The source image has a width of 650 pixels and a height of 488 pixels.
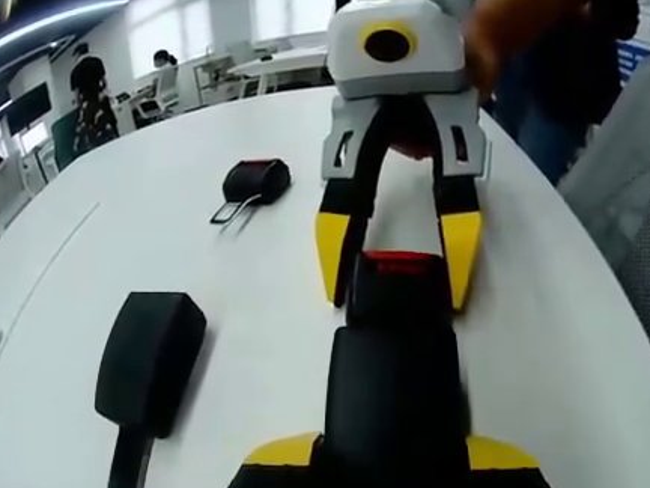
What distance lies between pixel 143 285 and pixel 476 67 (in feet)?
0.920

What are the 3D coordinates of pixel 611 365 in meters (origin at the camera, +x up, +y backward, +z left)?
(-0.060, -0.108, -0.148)

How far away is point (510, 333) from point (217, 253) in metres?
0.200

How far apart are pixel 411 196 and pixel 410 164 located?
61 mm

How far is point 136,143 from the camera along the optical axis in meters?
0.626

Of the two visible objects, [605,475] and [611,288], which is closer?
[605,475]

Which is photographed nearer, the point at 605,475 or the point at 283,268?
the point at 605,475

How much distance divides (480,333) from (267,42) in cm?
437.2

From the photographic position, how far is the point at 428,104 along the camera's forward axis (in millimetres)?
175

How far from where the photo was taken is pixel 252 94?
2301 millimetres

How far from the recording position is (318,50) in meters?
1.881

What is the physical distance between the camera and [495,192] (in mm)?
245

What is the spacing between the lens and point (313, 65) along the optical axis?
1.683m

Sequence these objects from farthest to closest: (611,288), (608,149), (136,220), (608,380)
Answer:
(136,220)
(608,149)
(611,288)
(608,380)

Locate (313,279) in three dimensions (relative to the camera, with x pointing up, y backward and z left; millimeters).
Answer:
(-21, -191, 7)

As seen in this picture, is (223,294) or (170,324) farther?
(223,294)

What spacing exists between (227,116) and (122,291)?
0.464 meters

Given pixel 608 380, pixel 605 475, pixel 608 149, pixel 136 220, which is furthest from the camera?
pixel 136 220

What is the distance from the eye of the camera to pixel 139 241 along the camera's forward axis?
267mm

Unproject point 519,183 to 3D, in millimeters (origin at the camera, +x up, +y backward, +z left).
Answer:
(63, -256, -178)

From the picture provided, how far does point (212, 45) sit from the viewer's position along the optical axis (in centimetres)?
355.6

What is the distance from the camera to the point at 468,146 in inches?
6.19

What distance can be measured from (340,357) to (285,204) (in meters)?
0.173
